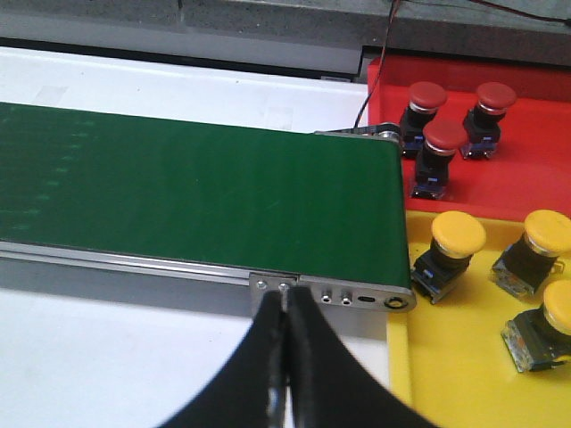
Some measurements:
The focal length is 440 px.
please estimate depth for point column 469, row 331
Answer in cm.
Around 34.6 cm
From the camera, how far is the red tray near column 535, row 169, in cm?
Around 46.7 cm
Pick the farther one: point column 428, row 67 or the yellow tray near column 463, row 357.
Point column 428, row 67
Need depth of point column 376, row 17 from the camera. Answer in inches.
Around 19.5 in
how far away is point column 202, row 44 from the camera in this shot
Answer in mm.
Around 567 mm
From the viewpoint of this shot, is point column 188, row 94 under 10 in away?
No
